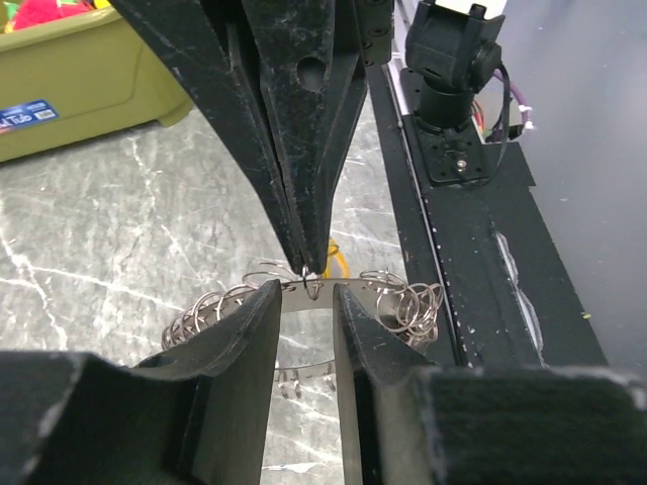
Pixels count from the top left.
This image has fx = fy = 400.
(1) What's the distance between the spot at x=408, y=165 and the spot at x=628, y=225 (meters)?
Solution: 0.23 m
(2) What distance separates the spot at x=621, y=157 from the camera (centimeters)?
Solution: 44 cm
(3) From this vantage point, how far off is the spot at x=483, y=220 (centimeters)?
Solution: 42 cm
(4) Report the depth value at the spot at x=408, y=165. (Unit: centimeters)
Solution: 47 cm
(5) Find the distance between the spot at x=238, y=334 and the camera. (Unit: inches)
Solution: 4 in
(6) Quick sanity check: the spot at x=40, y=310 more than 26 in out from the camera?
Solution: Nope
